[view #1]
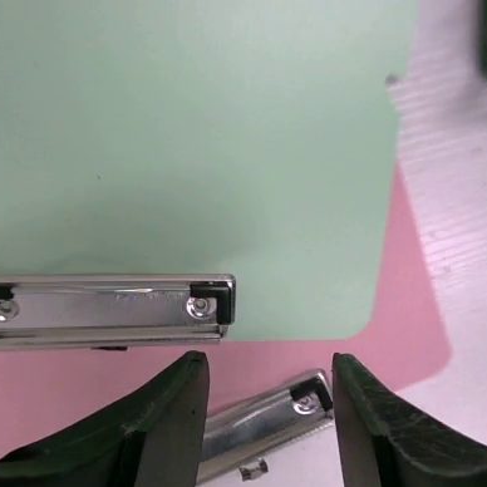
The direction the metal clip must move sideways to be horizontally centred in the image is right.
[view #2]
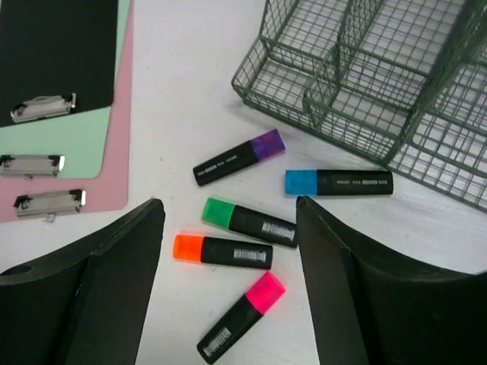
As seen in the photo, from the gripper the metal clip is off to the left.
